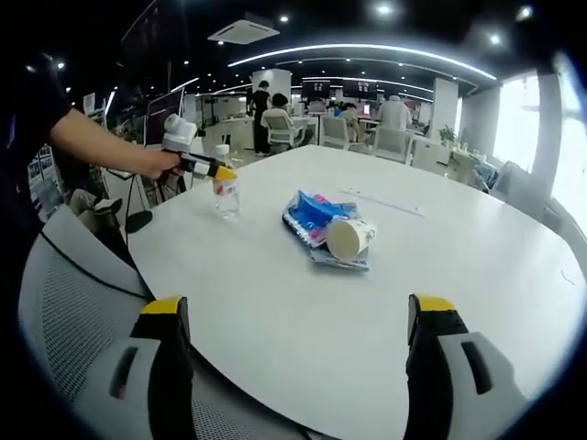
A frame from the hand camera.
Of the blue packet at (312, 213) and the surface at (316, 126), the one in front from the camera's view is the blue packet at (312, 213).
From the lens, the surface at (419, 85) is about 3.9 meters away.
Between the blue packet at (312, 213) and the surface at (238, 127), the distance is 4.9 meters.
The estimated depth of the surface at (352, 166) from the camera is 0.9 meters.
